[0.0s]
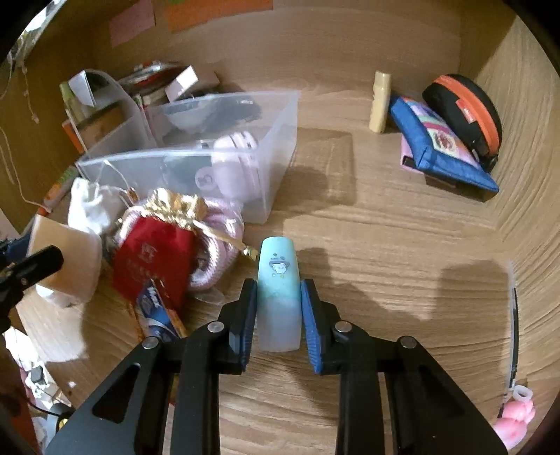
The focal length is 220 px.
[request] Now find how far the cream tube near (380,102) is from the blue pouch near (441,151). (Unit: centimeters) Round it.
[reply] 14 cm
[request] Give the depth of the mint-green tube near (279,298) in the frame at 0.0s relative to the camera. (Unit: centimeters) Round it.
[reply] 11 cm
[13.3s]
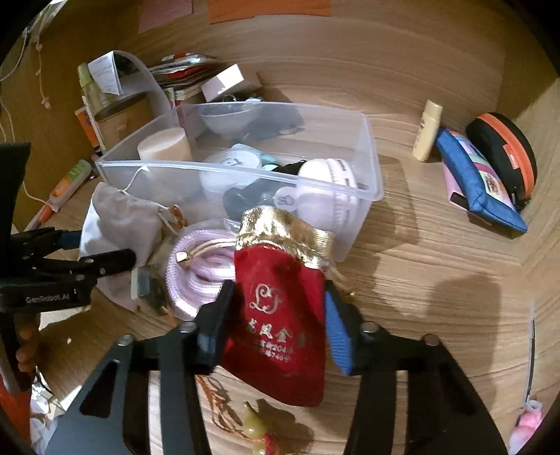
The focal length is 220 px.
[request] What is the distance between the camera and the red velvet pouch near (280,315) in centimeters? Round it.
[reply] 9 cm
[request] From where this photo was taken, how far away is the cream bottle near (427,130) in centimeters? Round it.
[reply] 24 cm
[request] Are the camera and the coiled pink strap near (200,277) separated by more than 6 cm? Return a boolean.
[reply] true
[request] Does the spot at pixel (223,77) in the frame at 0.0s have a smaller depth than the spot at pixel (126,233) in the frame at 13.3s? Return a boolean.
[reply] false
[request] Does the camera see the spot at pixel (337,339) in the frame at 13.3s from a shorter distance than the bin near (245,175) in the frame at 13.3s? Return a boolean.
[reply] true
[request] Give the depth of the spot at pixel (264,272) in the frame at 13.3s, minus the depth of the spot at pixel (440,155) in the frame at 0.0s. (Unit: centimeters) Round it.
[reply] -6 cm
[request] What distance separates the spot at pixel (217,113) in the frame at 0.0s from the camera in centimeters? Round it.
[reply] 26 cm
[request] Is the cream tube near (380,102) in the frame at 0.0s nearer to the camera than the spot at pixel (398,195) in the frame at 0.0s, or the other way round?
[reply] the spot at pixel (398,195) in the frame at 0.0s
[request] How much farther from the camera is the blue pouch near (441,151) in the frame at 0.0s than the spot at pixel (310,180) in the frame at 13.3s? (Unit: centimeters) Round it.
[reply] 4 cm
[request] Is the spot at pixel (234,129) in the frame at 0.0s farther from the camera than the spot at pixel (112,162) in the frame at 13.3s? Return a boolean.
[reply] true
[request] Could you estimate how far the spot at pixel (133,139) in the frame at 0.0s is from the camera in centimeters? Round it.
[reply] 26 cm
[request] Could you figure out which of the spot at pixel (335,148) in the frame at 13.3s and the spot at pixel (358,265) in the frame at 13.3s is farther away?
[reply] the spot at pixel (335,148) in the frame at 13.3s
